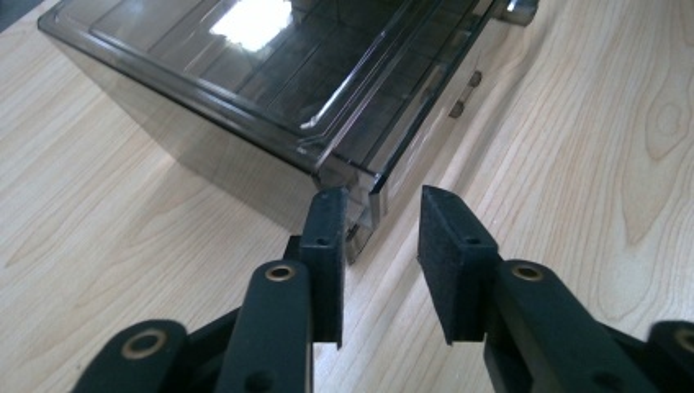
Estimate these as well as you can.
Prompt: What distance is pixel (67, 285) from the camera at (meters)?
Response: ~0.197 m.

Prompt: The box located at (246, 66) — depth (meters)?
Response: ~0.112 m.

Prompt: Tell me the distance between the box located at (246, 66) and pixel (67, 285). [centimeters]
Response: ~17.6 cm.

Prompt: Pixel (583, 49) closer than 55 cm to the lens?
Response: Yes.

